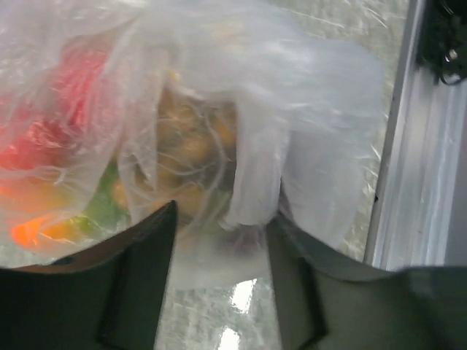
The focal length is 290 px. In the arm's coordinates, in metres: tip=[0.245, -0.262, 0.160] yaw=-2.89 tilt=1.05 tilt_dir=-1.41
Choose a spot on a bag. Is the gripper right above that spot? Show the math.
Bag: at (98, 98)
Going straight down, the gripper lands at: (206, 216)
Error right in the image ~ -0.069 m
Error up in the image ~ 0.061 m
Image right, in the arm's axes = (cos(yaw), sin(yaw)) = (cos(-2.89), sin(-2.89)) = (-0.969, -0.249)
Image up, in the arm's axes = (-sin(yaw), cos(yaw)) = (0.249, -0.969)
Move = error right * image right + error up * image up = -0.069 * (-0.969, -0.249) + 0.061 * (0.249, -0.969) = (0.082, -0.042) m
Target = tip + move = (0.245, -0.262) + (0.082, -0.042) = (0.327, -0.304) m
Distance to move = sqrt(0.082**2 + (-0.042)**2) = 0.092 m
Lined up (within 0.02 m)? 0.092 >= 0.02, so no
